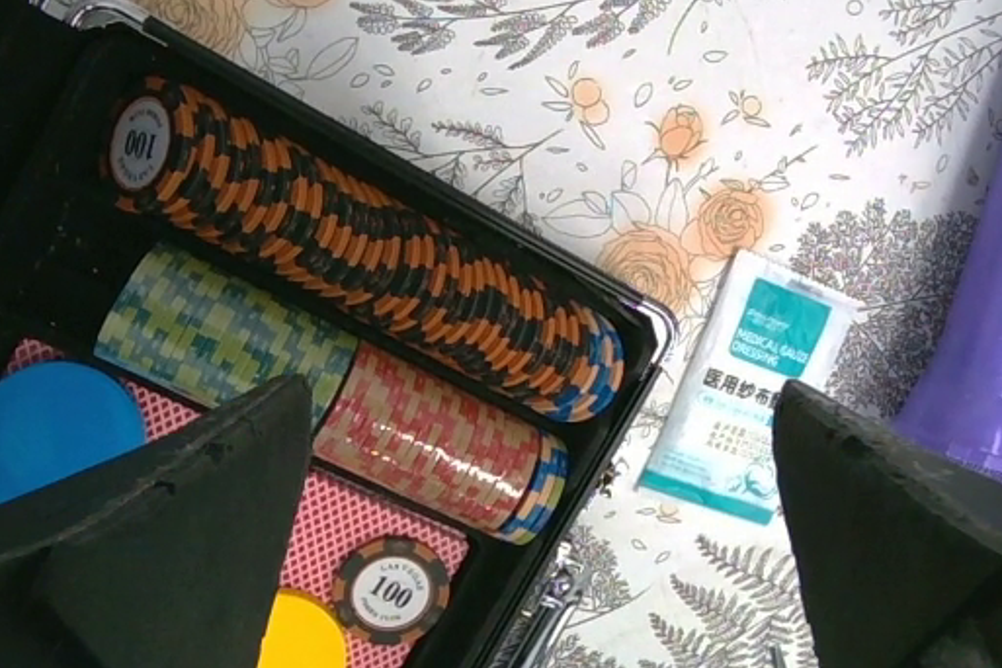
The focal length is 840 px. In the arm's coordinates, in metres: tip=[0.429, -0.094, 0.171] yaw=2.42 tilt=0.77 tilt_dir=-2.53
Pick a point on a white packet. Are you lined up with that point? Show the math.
White packet: pixel (782, 317)
Spot straight below the gripper: (455, 299)
Offset right in the image ≈ 0.131 m
Offset up in the image ≈ -0.016 m
Image right, in the arm's axes = (cos(yaw), sin(yaw)) = (cos(2.42), sin(2.42)) = (-0.751, 0.661)
Image up, in the arm's axes = (-sin(yaw), cos(yaw)) = (-0.661, -0.751)
Move = offset right · image right + offset up · image up = 0.131 · (-0.751, 0.661) + (-0.016) · (-0.661, -0.751) = (-0.088, 0.099) m
New position = tip + move = (0.429, -0.094) + (-0.088, 0.099) = (0.341, 0.005) m
Distance to move = √((-0.088)² + 0.099²) = 0.132 m
Lined up (within 0.02 m)? 0.132 ≥ 0.02, so no
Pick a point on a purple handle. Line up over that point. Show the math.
Purple handle: pixel (960, 418)
Spot straight below the gripper: (455, 299)
Offset right in the image ≈ 0.187 m
Offset up in the image ≈ -0.051 m
Image right, in the arm's axes = (cos(yaw), sin(yaw)) = (cos(2.42), sin(2.42)) = (-0.751, 0.661)
Image up, in the arm's axes = (-sin(yaw), cos(yaw)) = (-0.661, -0.751)
Move = offset right · image right + offset up · image up = 0.187 · (-0.751, 0.661) + (-0.051) · (-0.661, -0.751) = (-0.107, 0.162) m
New position = tip + move = (0.429, -0.094) + (-0.107, 0.162) = (0.322, 0.068) m
Distance to move = √((-0.107)² + 0.162²) = 0.194 m
Already lined up (within 0.02 m)? 0.194 ≥ 0.02, so no
